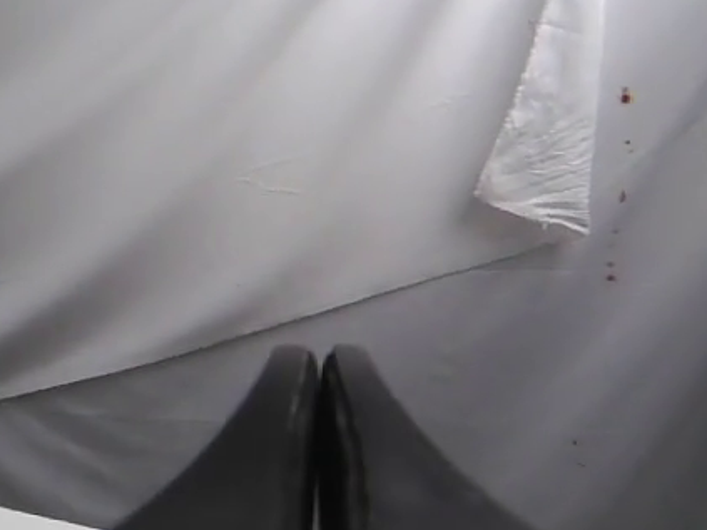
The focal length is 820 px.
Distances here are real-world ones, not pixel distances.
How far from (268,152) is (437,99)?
0.25 meters

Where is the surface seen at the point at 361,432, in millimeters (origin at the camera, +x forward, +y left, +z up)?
(90, -1, -18)

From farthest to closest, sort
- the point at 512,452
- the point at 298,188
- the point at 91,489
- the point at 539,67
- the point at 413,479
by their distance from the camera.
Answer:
the point at 91,489 > the point at 512,452 > the point at 298,188 > the point at 539,67 > the point at 413,479

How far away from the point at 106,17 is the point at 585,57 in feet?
2.16

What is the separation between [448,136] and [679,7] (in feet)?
1.08

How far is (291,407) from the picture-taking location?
9.6 centimetres

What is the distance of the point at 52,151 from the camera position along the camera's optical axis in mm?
1201

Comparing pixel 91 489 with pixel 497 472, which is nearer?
pixel 497 472

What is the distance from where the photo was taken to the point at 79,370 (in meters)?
1.32

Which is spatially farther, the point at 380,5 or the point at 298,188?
the point at 298,188

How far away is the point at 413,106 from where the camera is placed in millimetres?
1134

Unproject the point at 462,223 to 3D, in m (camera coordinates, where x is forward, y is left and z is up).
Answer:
(1.178, -0.154, 0.060)

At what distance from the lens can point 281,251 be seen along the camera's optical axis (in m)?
1.21

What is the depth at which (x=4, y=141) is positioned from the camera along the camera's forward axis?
47.42 inches

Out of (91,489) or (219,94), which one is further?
(91,489)

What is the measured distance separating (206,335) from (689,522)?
76.1 centimetres

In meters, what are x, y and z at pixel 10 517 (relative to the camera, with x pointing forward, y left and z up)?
(0.775, 0.321, -0.236)

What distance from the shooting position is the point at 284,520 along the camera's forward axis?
7.2 cm

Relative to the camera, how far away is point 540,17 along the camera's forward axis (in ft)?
3.52

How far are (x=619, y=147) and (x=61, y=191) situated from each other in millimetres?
807

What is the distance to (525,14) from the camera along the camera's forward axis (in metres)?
1.08

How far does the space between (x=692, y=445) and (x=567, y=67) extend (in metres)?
0.57

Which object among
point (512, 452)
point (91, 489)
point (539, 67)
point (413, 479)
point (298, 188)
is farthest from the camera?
point (91, 489)
